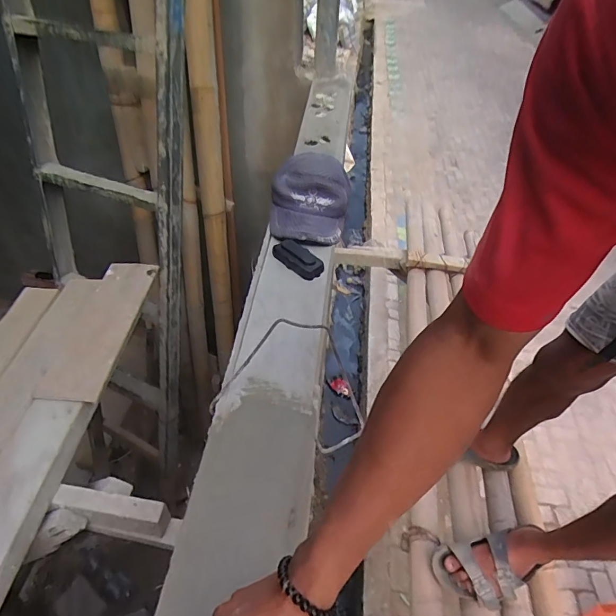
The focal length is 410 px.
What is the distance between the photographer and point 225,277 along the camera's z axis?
1810mm

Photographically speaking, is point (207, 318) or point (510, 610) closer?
point (510, 610)

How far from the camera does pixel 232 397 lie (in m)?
0.602

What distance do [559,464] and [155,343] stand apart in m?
2.378

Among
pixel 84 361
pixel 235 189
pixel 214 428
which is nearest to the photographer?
pixel 214 428

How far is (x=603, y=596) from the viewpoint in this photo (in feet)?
6.632

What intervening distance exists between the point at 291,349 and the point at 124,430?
167.5 cm

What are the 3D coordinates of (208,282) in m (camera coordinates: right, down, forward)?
(-0.441, -0.114, 1.840)

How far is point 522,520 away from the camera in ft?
3.089

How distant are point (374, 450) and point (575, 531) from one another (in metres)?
0.663

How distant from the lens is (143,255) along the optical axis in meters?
1.957

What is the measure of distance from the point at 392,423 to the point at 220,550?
282mm

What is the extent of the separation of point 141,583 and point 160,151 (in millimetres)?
1740

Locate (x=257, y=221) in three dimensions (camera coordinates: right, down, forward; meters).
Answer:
(-0.213, -0.369, 1.763)

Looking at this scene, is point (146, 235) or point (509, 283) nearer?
point (509, 283)

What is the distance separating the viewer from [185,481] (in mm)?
2173

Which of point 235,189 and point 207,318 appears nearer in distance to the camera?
point 235,189

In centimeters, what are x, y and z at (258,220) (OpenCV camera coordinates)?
(-21.2, -37.3, 177.1)

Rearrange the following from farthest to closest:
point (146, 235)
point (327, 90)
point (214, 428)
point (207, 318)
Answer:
1. point (207, 318)
2. point (146, 235)
3. point (327, 90)
4. point (214, 428)

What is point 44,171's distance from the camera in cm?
125.9

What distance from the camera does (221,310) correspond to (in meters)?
1.932

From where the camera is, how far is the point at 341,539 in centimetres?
32.6

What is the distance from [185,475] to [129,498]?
1448mm
